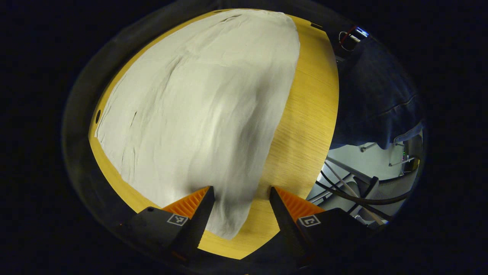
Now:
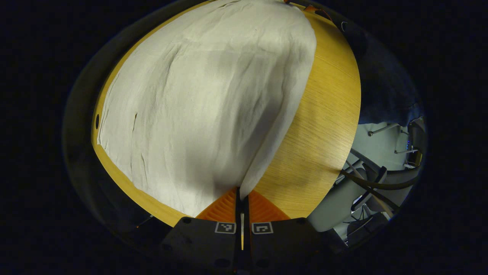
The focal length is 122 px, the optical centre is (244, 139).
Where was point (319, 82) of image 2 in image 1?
[300, 93]
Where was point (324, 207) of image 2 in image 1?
hidden
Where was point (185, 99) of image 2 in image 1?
[180, 102]
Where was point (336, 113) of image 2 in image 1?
[315, 121]
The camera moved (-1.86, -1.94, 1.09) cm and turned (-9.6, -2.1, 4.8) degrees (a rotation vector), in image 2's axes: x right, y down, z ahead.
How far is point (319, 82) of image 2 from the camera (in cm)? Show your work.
Match in image 1: (300, 93)
Lens distortion: too large to triangulate
Estimated depth: about 11.2 cm
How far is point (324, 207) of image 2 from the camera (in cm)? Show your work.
Match in image 1: hidden, so can't triangulate
Estimated depth: about 39.7 cm
